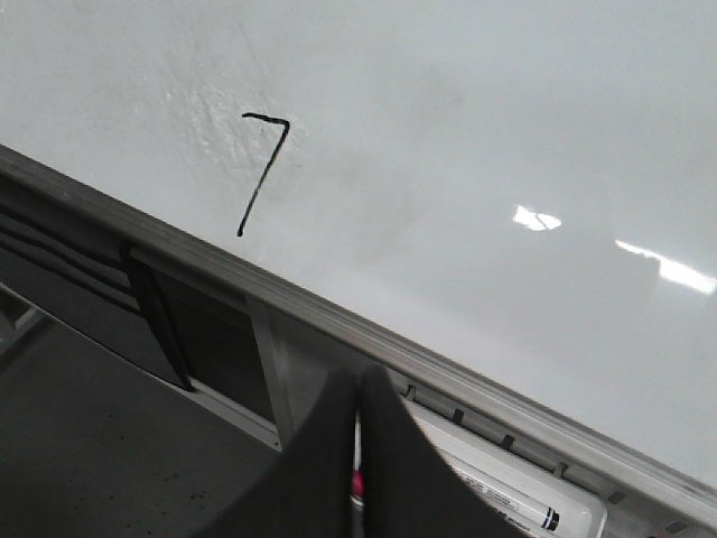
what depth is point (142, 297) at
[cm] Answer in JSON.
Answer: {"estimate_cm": 56.9}
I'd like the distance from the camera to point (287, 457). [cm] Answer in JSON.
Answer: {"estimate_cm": 7.9}
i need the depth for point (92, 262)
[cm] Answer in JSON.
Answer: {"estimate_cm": 55.9}
